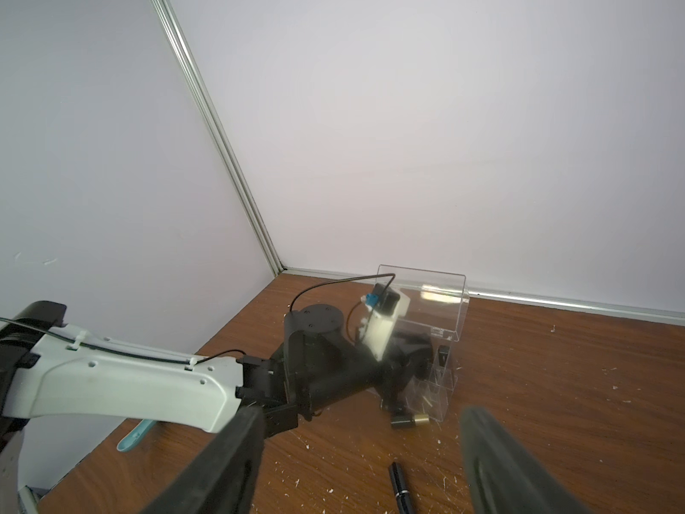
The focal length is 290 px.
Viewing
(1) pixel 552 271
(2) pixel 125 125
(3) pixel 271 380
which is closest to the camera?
(3) pixel 271 380

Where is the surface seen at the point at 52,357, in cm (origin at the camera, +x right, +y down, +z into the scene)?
(-24.1, 7.8, 24.3)

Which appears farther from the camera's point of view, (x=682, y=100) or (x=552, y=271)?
(x=552, y=271)

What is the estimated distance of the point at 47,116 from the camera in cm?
56.2

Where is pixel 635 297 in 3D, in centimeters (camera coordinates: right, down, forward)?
(53.2, 6.8, 50.6)

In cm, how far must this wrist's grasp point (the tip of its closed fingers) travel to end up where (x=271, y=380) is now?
27.9

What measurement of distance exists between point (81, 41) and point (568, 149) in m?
0.933

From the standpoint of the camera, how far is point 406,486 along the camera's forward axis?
1.301ft

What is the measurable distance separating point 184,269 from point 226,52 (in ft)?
1.723

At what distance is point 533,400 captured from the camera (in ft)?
1.495

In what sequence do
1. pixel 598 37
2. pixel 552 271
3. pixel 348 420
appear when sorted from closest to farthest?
pixel 598 37 → pixel 348 420 → pixel 552 271

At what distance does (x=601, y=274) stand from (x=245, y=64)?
85.9cm

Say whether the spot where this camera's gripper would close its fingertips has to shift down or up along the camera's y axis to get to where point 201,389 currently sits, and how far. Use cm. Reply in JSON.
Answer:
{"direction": "down", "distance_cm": 7.5}

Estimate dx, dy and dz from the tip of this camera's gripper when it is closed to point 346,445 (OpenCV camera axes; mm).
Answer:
(5, 243, 385)

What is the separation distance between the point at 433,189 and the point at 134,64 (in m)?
0.724

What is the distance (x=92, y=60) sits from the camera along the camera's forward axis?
0.605 m

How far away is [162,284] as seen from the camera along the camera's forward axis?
2.482 feet

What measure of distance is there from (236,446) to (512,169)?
586 mm

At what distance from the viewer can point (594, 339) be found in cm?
51.0

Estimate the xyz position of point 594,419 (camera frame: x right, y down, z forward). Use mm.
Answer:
(368, 222, 409)

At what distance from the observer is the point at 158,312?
0.754m

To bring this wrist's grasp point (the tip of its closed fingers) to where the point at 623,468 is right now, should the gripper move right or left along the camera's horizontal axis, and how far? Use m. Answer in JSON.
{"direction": "right", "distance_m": 0.357}

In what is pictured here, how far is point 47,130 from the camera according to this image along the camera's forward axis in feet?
1.851

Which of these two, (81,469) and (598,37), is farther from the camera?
(81,469)

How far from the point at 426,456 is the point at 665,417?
33.4cm

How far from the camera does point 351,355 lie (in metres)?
0.385

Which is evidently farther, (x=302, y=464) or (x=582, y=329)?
(x=582, y=329)
